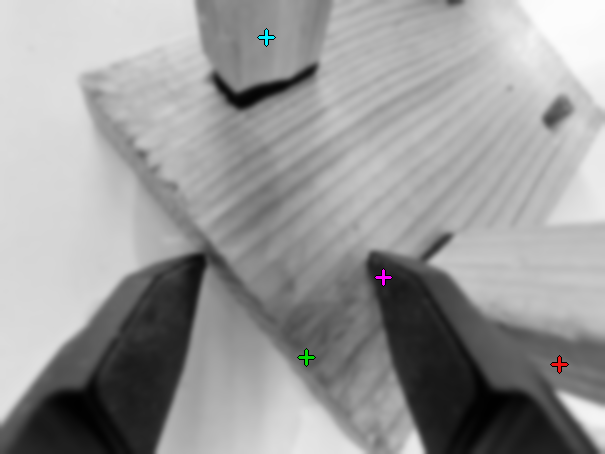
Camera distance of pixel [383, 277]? 0.089m.
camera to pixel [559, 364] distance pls 0.065m.
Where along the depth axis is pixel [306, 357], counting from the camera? 0.087m.
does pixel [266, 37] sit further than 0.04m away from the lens Yep.
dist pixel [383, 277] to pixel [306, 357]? 0.034m.
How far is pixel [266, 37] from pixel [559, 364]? 0.116m.
